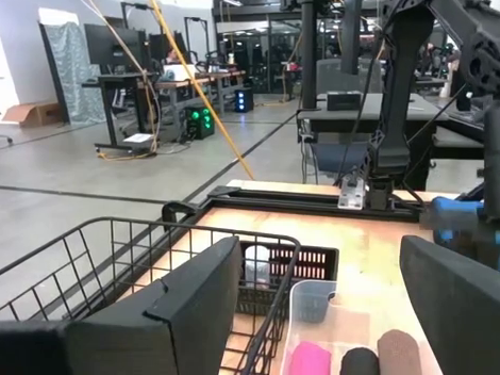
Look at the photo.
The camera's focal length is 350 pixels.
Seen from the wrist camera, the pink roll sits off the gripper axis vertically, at 21 centimeters down.
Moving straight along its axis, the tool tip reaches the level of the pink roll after 15 centimeters.
